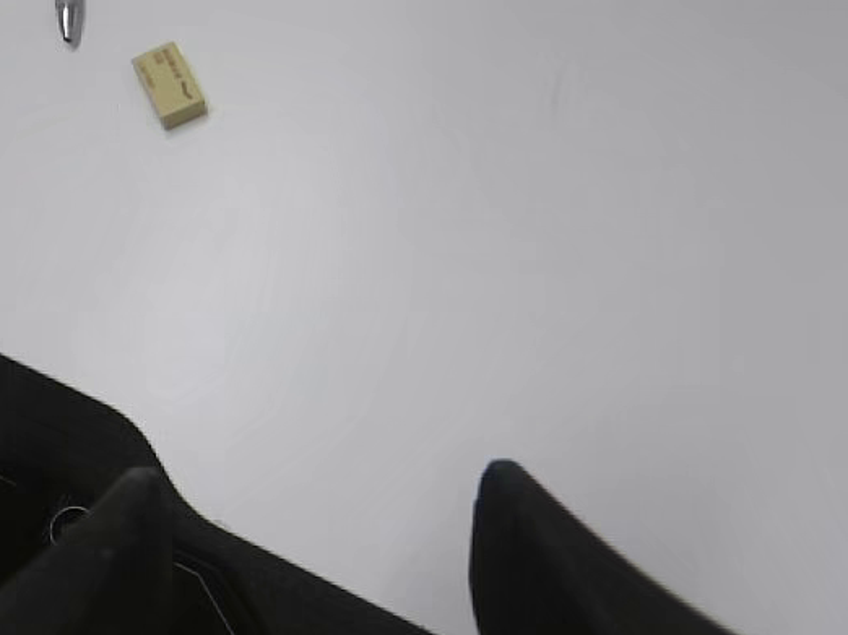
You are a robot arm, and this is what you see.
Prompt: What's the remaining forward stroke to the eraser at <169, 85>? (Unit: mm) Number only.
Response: 267

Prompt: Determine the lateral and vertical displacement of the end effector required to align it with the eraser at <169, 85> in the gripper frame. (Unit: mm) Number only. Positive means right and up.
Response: (-62, 38)

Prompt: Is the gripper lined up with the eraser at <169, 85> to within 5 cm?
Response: no

